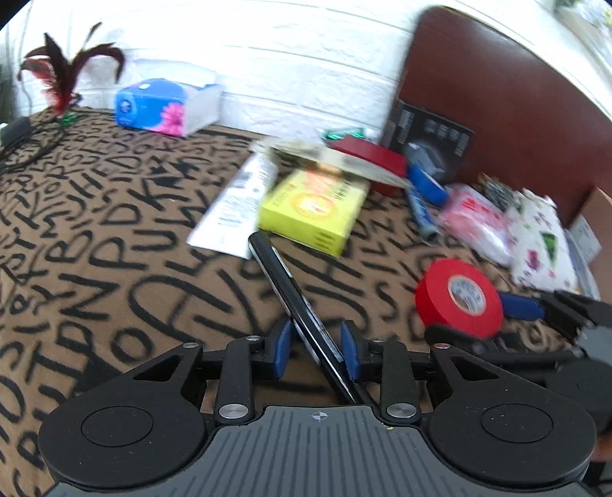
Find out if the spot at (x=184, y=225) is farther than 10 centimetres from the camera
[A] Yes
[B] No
A

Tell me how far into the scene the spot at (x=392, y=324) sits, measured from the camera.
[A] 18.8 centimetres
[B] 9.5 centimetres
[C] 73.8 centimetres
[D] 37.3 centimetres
A

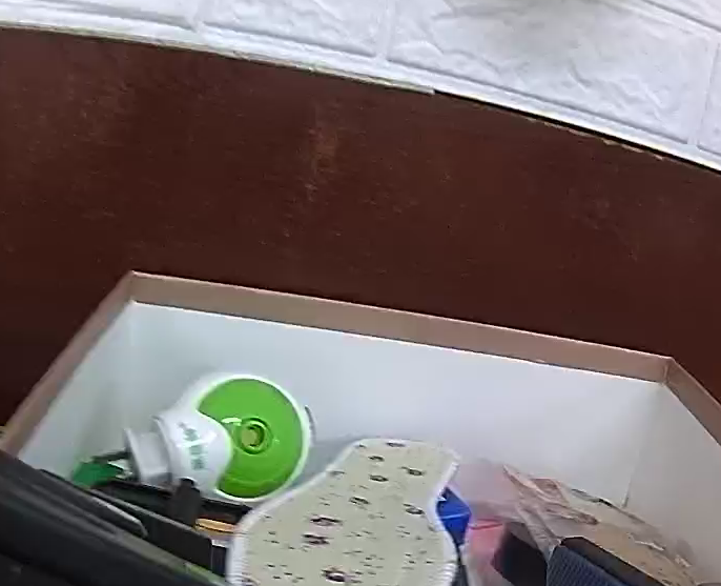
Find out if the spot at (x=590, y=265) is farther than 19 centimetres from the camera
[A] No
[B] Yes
B

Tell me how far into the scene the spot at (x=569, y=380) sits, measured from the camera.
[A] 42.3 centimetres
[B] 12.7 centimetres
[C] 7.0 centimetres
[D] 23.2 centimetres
A

